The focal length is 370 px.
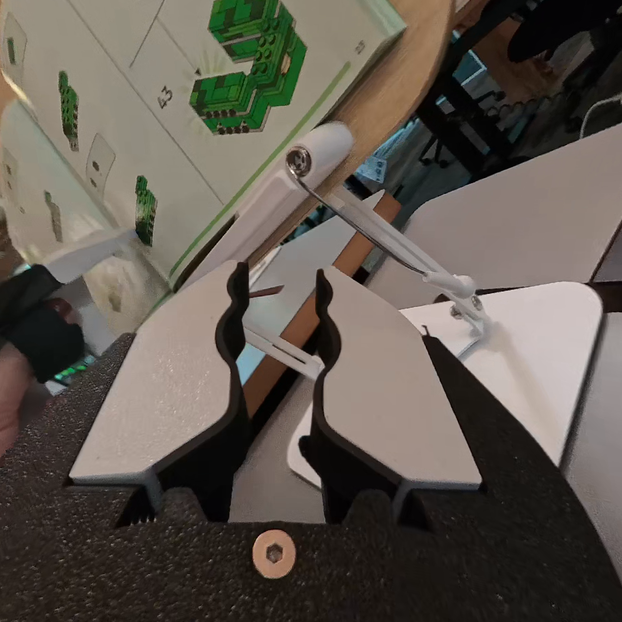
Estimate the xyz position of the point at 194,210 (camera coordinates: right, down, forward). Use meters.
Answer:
(-0.061, -0.052, 0.184)

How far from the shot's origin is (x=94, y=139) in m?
0.198

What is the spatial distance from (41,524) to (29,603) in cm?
1.3

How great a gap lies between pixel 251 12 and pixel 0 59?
0.659 ft

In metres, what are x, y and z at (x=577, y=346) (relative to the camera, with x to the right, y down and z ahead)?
(0.130, 0.016, 0.199)

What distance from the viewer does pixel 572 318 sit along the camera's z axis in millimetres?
211

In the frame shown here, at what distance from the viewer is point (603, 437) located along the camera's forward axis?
0.169 m

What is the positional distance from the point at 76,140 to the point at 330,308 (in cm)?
20.5

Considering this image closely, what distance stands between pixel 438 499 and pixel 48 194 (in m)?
0.287

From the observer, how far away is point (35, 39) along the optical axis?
7.41 inches

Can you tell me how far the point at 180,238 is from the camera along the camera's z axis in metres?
0.195

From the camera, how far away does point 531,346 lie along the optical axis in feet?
0.719

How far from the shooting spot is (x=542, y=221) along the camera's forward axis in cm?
28.9

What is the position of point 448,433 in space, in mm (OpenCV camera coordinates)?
(25, 22, 73)

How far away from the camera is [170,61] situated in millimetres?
155

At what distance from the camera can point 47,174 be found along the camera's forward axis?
229mm
